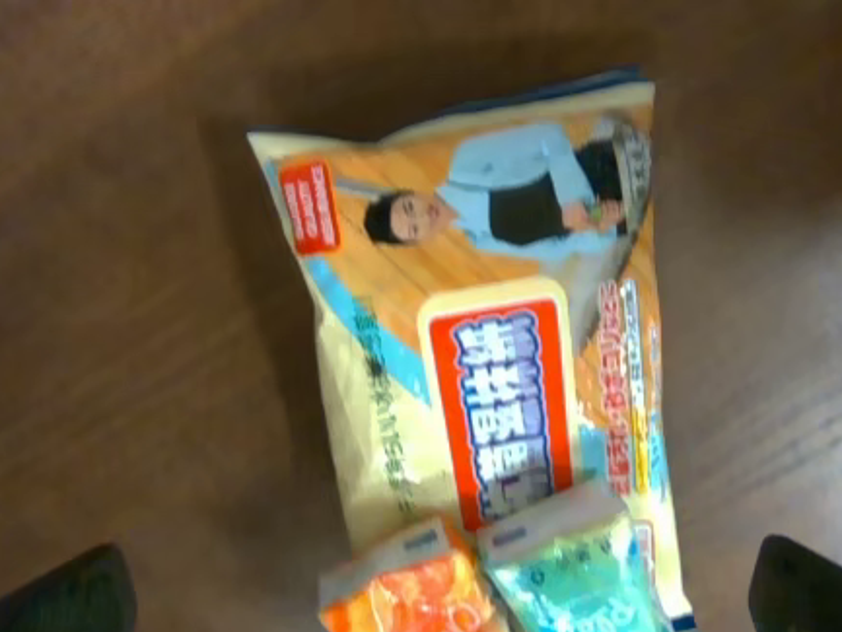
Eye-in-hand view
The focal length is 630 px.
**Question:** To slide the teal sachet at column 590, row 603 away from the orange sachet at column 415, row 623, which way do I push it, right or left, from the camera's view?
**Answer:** right

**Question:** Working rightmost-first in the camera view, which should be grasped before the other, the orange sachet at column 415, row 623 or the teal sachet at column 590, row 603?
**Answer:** the teal sachet

